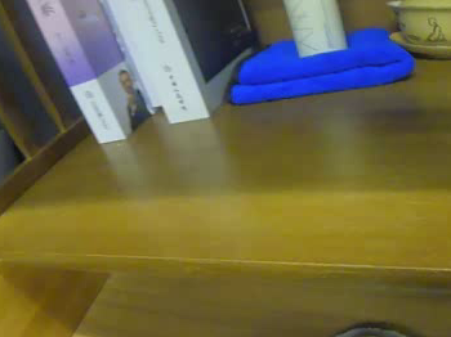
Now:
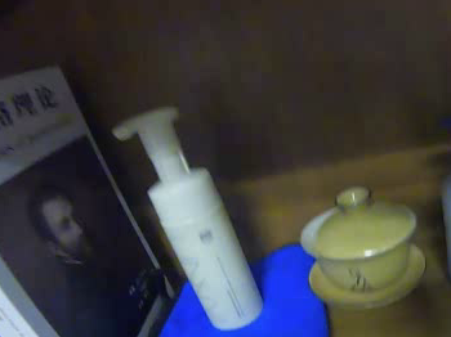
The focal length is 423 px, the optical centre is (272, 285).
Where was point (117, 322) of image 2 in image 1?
[220, 44]
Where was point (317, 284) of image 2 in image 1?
[397, 39]
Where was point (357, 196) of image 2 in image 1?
out of view
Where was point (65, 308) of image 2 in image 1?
[187, 9]
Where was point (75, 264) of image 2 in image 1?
out of view
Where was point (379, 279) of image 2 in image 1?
out of view
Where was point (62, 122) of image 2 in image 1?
out of view
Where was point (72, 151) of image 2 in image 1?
out of view
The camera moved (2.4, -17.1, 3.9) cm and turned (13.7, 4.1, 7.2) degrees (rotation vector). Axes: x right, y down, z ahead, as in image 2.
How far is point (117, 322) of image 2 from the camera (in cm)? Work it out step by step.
In image 1: (220, 44)
Lens distortion: too large to triangulate
Depth ≈ 28.7 cm
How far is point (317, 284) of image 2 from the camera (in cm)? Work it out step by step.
In image 1: (397, 39)
Lens distortion: too large to triangulate
Depth ≈ 30.8 cm
